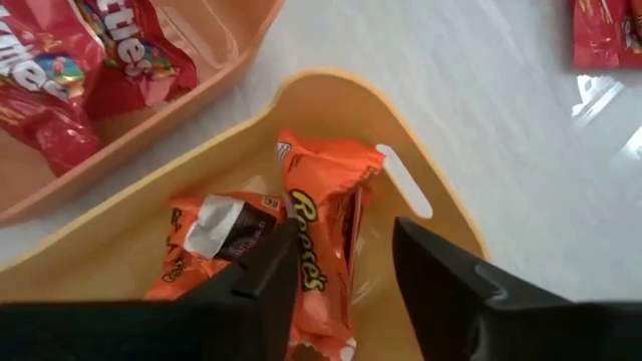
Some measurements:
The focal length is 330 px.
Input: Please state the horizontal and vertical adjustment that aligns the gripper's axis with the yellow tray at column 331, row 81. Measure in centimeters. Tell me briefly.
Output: Roughly 0.7 cm to the left and 4.8 cm up.
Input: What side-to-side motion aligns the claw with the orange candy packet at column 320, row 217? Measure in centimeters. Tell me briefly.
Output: My estimate is 1.1 cm to the left.
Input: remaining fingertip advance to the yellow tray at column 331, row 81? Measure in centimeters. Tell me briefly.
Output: About 1.8 cm.
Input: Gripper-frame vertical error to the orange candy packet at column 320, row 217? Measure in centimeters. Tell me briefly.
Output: Just 0.9 cm up.
